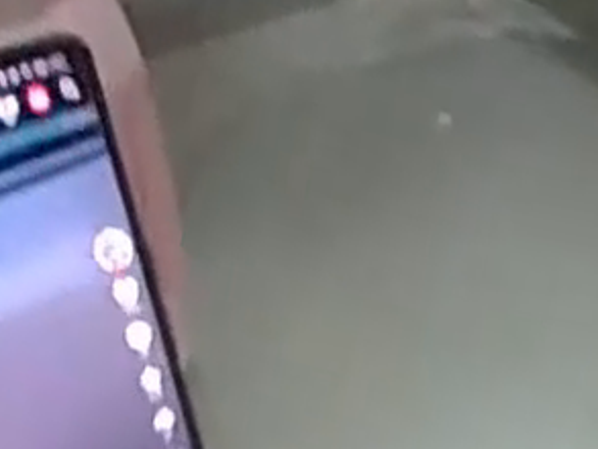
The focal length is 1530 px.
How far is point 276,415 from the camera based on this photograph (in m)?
0.530

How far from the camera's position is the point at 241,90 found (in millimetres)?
756

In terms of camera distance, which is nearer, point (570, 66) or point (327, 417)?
point (327, 417)

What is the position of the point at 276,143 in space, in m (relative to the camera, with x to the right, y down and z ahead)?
(-0.010, -0.037, 0.713)

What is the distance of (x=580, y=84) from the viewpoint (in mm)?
712

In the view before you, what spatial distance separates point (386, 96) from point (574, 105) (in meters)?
0.090

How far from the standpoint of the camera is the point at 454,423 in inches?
20.07

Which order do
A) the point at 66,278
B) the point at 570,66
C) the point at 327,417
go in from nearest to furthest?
the point at 66,278 → the point at 327,417 → the point at 570,66

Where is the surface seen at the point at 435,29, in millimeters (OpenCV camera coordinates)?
(70, -99, 780)

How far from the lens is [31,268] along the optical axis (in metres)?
0.414

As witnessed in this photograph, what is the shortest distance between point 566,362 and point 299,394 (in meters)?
0.095

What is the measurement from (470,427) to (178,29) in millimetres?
388

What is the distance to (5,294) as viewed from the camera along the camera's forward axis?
0.413 metres

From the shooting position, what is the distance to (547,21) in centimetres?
76.8

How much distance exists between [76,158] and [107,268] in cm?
3.1

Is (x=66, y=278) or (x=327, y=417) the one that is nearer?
(x=66, y=278)

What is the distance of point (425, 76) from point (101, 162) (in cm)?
34.8

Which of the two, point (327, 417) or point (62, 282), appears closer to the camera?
point (62, 282)

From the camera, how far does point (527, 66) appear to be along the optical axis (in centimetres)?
73.4

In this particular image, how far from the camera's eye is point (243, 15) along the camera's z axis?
84.1 cm

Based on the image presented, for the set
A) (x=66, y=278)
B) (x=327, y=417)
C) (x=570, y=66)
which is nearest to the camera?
(x=66, y=278)

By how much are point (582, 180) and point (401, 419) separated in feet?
0.582

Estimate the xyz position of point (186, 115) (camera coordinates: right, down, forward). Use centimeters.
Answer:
(-5.4, -5.2, 74.0)
